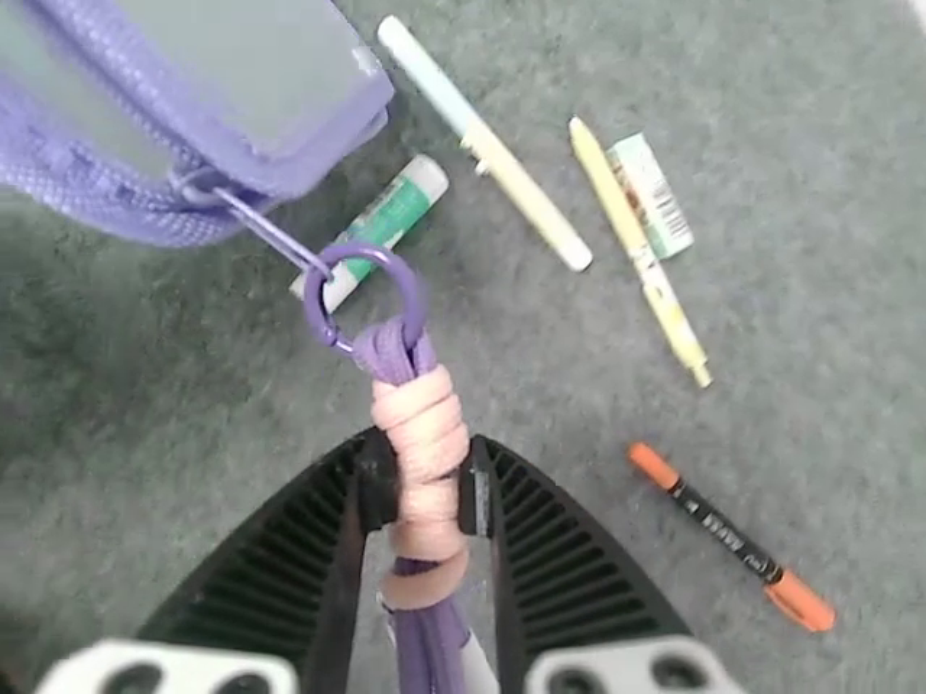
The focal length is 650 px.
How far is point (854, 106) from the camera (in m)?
0.365
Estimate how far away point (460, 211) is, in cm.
30.1
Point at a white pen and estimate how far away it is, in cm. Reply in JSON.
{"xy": [478, 138], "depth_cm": 29.7}
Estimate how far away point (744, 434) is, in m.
0.332
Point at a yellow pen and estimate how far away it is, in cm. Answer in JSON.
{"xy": [657, 289], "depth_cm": 31.5}
